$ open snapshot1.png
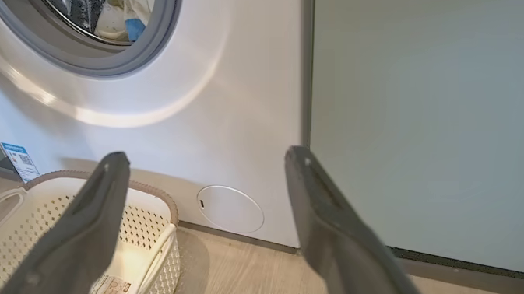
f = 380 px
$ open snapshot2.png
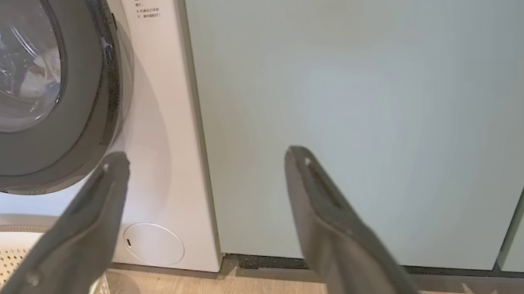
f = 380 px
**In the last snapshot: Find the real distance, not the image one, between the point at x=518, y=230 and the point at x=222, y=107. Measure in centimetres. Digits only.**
43.6

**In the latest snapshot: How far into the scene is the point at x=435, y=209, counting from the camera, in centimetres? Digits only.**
56.1

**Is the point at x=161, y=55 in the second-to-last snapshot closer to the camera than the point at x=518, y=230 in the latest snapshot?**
yes

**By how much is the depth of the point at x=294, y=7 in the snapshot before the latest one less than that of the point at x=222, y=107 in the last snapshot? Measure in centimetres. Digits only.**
12.6

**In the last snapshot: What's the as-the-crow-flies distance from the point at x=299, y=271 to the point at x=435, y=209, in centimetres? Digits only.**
27.1

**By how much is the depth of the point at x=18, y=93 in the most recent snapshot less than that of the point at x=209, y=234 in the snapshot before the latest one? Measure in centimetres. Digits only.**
15.1

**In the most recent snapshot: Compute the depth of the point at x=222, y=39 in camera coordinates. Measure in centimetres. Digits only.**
43.5

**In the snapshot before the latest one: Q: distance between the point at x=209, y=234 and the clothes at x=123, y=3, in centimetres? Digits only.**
40.9

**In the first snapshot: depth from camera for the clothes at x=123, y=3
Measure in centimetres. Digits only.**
54.1

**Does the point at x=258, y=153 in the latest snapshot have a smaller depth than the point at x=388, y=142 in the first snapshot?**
no

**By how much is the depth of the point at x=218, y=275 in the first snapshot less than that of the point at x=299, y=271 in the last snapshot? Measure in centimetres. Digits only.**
10.4

